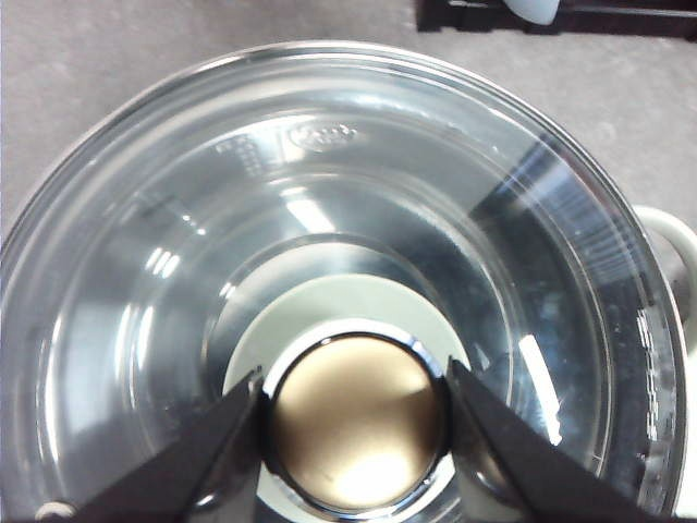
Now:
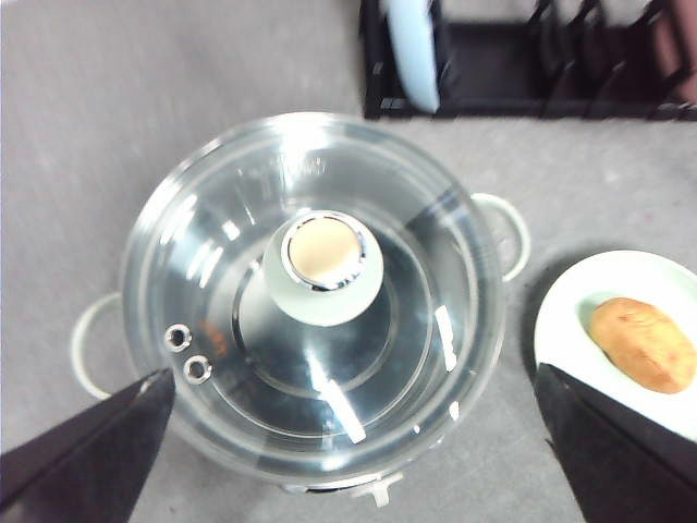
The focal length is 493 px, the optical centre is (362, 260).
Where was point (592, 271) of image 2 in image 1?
out of view
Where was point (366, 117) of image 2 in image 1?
[420, 27]
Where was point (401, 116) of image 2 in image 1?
[475, 29]
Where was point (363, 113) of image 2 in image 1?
[416, 18]
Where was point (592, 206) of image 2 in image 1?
out of view
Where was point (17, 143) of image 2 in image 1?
out of view
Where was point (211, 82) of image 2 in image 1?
out of view
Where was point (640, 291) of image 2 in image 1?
out of view
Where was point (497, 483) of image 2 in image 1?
out of view
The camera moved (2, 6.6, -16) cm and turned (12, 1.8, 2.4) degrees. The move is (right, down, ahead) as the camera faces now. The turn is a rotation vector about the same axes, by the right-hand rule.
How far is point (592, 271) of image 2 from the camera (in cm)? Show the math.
Match in image 1: out of view, so can't triangulate
Depth ≈ 47.3 cm
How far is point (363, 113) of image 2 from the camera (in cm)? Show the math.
Match in image 1: (416, 18)
Lens distortion: small
With the camera's turn undone = (416, 18) rotated by (-12, -1.8, -2.4) degrees = (390, 135)
Parallax in x = 390 - 363 = 27 px
Pixels from centre = 390 - 362 = 28 px
Depth = (focal length * move right - pixels from centre * move ahead) / parallax = (493 * 2 - 28 * (-16)) / 27 = (986 - (-448)) / 27 = 1434 / 27 = 53.1 cm
